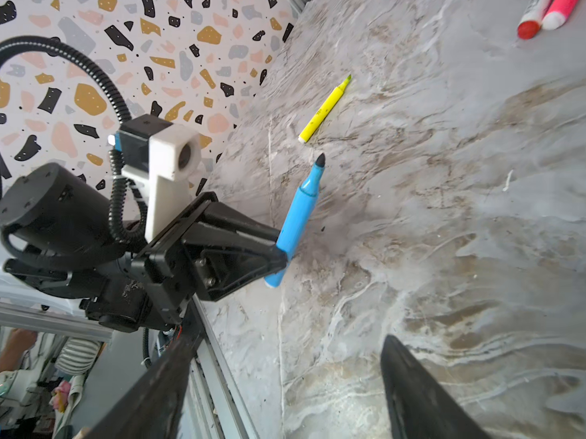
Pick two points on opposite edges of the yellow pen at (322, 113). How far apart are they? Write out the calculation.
Real span ≈ 12.2 cm
Edge pixels: (301, 141), (350, 76)
Span in pixels = sqrt((350 - 301)^2 + (141 - 76)^2) = 81 px
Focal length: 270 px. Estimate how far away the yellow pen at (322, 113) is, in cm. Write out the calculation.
Distance from the camera = focal length * real span / span in pixels = 270 * 12.2 / 81 = 40.7 cm
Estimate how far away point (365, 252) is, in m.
0.277
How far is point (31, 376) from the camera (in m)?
1.017
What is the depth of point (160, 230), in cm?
22.1
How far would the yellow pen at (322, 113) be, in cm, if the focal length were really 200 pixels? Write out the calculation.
Distance from the camera = focal length * real span / span in pixels = 200 * 12.2 / 81 = 30.1 cm
